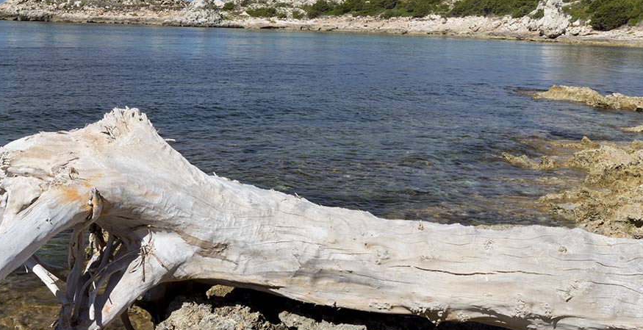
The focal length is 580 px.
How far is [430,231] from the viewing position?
4850 mm

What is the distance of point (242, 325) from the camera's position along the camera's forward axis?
4589mm

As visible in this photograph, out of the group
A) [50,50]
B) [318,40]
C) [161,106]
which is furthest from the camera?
[318,40]

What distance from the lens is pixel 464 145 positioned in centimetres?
1503

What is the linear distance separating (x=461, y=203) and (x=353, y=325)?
5.72 meters

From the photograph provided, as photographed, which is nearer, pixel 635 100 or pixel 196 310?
pixel 196 310

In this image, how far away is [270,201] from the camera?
5.03 m

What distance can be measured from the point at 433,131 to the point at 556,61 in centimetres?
3529

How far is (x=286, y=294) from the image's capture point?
483cm

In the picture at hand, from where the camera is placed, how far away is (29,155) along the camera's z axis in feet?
14.5

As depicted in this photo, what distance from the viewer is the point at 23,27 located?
260ft

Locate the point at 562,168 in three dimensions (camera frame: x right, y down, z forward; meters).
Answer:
(5.28, 0.08, 12.33)

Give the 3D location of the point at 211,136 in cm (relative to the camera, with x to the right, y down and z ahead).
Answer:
(-298, -78, 1578)

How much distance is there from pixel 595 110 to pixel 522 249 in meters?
19.4

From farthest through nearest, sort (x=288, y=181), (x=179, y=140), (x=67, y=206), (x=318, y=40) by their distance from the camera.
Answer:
(x=318, y=40) → (x=179, y=140) → (x=288, y=181) → (x=67, y=206)

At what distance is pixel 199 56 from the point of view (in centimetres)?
4435

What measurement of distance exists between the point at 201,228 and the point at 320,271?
3.37ft

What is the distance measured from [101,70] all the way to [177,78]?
454cm

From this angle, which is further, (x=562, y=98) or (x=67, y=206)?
(x=562, y=98)

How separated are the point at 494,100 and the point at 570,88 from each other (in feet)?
11.7

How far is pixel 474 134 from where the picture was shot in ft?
54.2

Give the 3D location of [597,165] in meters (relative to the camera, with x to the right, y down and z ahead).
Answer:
(5.67, 0.02, 11.56)
